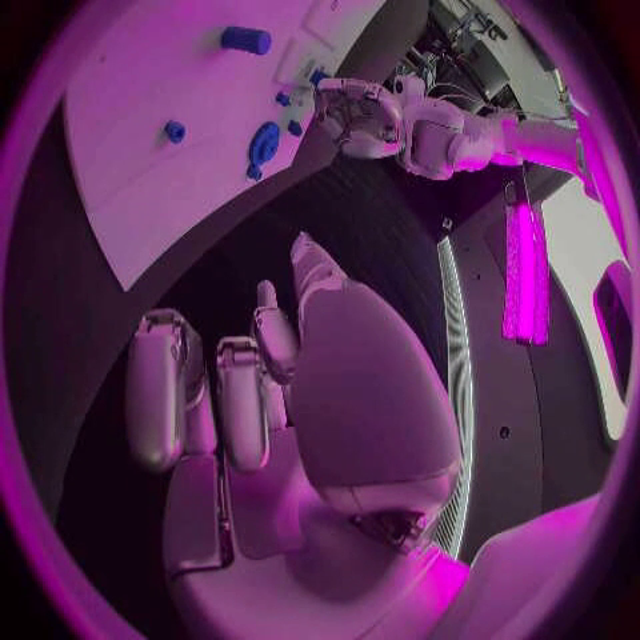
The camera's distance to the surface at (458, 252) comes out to 192.5 centimetres.
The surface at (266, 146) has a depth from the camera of 21.2 centimetres.
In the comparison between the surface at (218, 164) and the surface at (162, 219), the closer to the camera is the surface at (162, 219).
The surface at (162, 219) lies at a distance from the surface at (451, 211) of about 332.2 centimetres.
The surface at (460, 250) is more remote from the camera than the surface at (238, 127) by 174.7 centimetres.
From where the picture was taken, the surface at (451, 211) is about 215.3 centimetres away.
